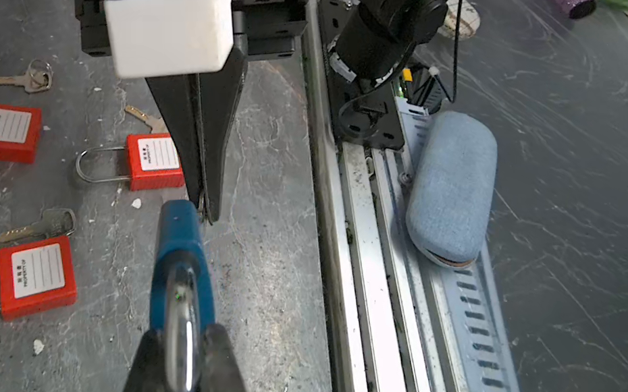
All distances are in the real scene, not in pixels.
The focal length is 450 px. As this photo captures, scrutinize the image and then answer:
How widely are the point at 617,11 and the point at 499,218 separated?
0.541 m

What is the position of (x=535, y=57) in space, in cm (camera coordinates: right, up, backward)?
(27.4, 17.5, -66.8)

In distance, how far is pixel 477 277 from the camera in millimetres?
448

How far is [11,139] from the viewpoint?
29.2 cm

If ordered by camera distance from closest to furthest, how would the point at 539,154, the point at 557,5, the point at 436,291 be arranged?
the point at 436,291 < the point at 539,154 < the point at 557,5

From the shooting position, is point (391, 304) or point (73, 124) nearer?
point (73, 124)

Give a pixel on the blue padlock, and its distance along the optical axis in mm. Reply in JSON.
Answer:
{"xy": [179, 254], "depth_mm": 98}

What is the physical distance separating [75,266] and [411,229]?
26.6cm

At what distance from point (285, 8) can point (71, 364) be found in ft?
0.776

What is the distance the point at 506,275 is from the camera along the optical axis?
0.462m

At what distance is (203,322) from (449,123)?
426 millimetres

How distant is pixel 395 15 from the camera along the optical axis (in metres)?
0.405

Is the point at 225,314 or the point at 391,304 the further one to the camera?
the point at 391,304

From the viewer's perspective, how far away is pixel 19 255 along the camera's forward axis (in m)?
0.265

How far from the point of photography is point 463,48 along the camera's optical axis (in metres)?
0.616

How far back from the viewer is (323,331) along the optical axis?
36.5 cm

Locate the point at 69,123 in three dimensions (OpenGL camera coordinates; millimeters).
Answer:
(-201, 53, -339)

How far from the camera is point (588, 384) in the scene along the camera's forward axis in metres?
0.442
